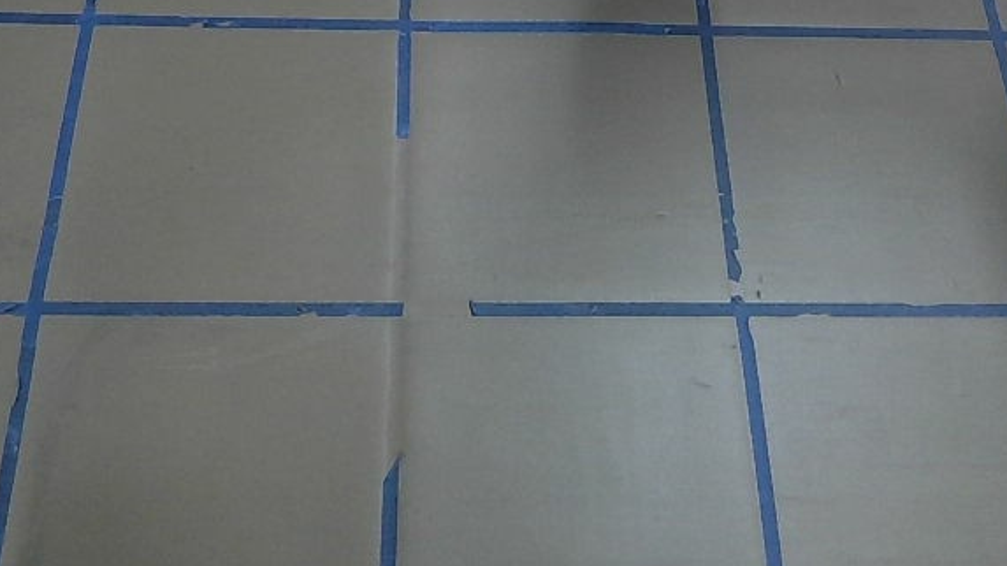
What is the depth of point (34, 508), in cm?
77.3
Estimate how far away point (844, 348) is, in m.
0.85
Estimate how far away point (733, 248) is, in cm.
89.1
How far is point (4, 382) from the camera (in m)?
0.81
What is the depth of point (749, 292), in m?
0.87
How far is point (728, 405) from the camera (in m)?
0.83
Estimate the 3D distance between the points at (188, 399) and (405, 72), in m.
0.29
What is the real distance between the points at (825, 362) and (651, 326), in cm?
12.2
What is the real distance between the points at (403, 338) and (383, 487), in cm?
10.1
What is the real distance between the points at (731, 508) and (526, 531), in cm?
13.5
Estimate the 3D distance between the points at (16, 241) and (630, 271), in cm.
43.4
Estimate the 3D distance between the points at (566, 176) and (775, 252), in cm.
16.1
